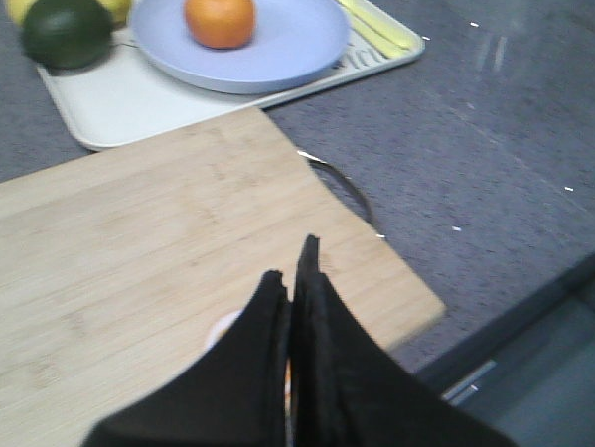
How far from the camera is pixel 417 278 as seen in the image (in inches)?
12.73

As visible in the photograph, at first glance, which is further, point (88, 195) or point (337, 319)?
point (88, 195)

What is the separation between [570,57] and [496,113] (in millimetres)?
168

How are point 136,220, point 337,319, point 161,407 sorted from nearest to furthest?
point 161,407, point 337,319, point 136,220

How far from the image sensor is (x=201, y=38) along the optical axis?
48.6 cm

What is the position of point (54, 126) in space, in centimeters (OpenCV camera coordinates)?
(-21.0, -8.4, 42.1)

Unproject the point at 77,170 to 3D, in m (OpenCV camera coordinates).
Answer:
(-0.164, -0.040, 0.366)

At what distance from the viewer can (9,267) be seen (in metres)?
0.31

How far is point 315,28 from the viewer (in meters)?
0.54

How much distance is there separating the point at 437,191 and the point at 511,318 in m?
0.11

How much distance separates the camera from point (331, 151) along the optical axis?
424 millimetres

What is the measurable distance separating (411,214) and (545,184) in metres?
0.13

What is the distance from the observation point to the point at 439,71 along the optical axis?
52.0 cm

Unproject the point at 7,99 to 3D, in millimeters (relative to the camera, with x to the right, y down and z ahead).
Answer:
(-263, -112, 441)

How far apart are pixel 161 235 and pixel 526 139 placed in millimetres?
339

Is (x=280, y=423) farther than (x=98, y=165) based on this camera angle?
No

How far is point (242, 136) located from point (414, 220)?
0.512 ft

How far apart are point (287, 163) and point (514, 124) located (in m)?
0.23

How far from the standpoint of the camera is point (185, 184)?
1.195 feet

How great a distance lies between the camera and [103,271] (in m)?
0.31

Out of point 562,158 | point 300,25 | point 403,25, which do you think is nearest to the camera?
point 562,158

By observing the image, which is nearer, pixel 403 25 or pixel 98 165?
pixel 98 165

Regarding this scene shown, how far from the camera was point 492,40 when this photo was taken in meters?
0.57
